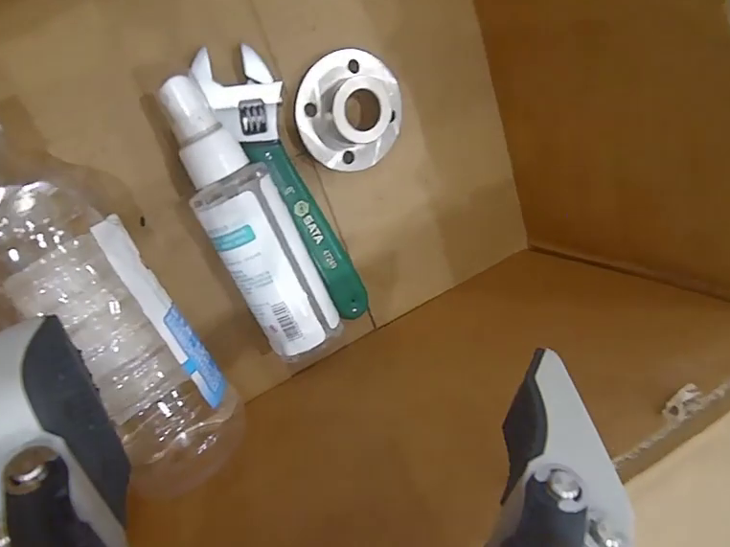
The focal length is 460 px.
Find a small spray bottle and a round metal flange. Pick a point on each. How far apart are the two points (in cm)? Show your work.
Small spray bottle: pixel (239, 209), depth ≈ 20.3 cm
Round metal flange: pixel (346, 106), depth ≈ 22.8 cm
Gap in the image plane ≈ 7.7 cm
Depth gap = 22.8 − 20.3 = 2.5 cm
Straight-line distance = √(gap in the image plane² + depth gap²) = √(7.7² + 2.5²) = 8.1 cm
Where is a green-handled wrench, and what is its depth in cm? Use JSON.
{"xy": [248, 110], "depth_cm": 21.3}
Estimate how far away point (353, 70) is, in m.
0.224
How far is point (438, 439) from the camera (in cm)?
18.8
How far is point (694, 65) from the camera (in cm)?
15.4
